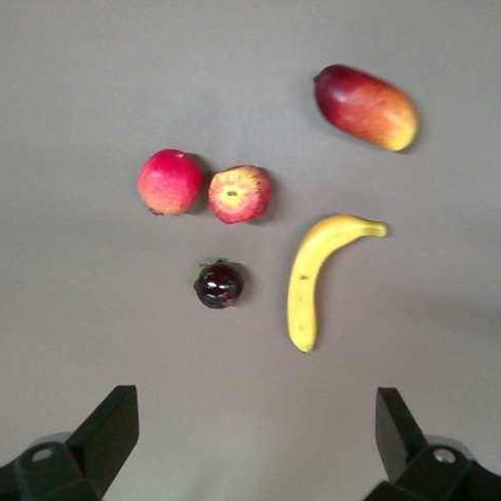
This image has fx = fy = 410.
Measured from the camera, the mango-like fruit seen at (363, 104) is 41cm away.
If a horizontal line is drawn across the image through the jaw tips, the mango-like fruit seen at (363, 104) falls above it.
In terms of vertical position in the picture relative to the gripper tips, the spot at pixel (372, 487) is further down.
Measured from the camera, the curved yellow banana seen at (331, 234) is 47cm away.
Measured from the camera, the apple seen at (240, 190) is 46cm away.
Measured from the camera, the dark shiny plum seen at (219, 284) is 51cm away.
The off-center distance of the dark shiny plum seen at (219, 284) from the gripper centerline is 7cm left.
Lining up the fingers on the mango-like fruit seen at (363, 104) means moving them 9cm right and 19cm up.
